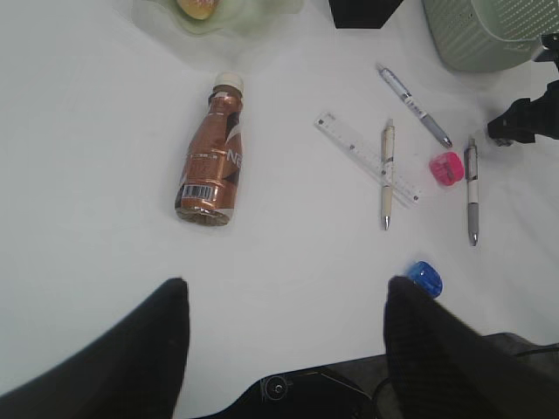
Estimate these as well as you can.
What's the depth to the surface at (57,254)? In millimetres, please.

408

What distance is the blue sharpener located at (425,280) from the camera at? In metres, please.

0.492

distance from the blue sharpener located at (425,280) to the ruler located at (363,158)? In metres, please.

0.160

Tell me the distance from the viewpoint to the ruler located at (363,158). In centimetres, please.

52.9

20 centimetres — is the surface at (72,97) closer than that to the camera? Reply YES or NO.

NO.

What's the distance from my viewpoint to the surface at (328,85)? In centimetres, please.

55.1

